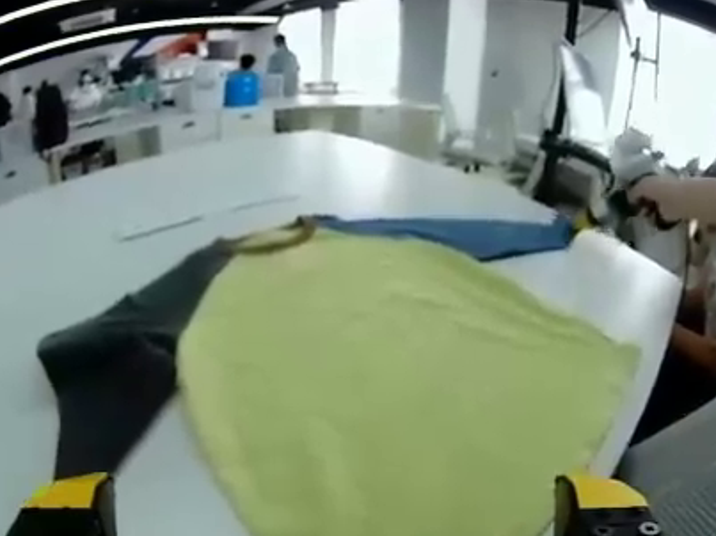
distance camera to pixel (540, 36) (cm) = 349
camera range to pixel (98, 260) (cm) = 41
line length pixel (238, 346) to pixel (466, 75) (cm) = 442
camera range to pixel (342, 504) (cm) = 18
